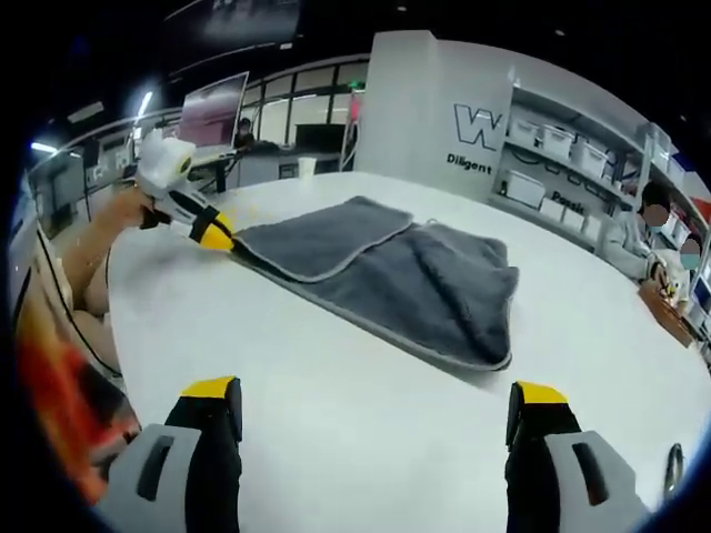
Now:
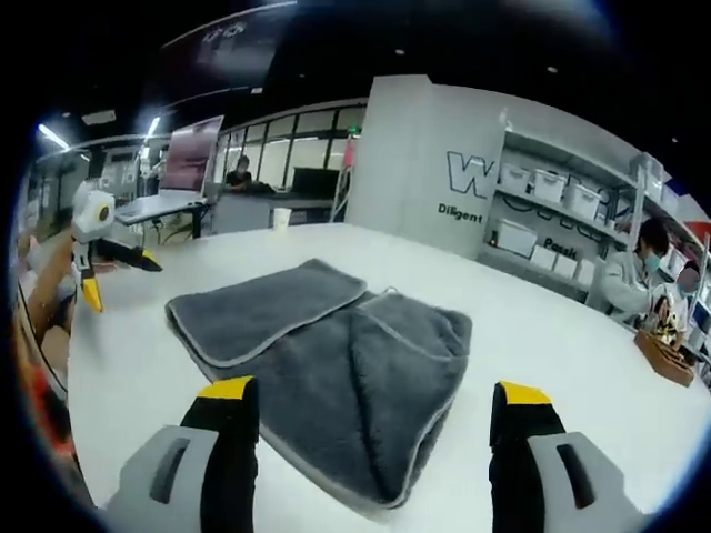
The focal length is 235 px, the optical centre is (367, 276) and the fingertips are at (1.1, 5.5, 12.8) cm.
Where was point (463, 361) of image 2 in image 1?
[513, 268]
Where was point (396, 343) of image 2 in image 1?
[457, 256]
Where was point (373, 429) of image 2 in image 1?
[465, 313]
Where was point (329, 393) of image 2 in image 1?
[416, 293]
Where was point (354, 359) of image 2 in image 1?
[428, 266]
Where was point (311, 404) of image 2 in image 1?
[405, 301]
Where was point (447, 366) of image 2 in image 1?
[500, 274]
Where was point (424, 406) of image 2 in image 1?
[496, 300]
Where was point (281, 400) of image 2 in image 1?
[376, 300]
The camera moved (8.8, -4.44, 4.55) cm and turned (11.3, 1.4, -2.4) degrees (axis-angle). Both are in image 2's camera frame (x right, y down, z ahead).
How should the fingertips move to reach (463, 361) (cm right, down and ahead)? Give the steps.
Same point in image 1: (513, 268)
Lens distortion: too large to triangulate
Estimated depth ≈ 24.3 cm
Right of the camera ≈ 11.0 cm
Down from the camera ≈ 9.8 cm
Offset = (right, down, depth) - fingertips = (11.0, 9.8, 24.3) - (1.1, 5.5, 12.8) = (9.9, 4.3, 11.5) cm
Between the fingers? no
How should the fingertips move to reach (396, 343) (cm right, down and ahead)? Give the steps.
Same point in image 1: (457, 256)
Lens distortion: too large to triangulate
Estimated depth ≈ 28.9 cm
Right of the camera ≈ 3.6 cm
Down from the camera ≈ 8.6 cm
Offset = (right, down, depth) - fingertips = (3.6, 8.6, 28.9) - (1.1, 5.5, 12.8) = (2.5, 3.1, 16.1) cm
Between the fingers? no
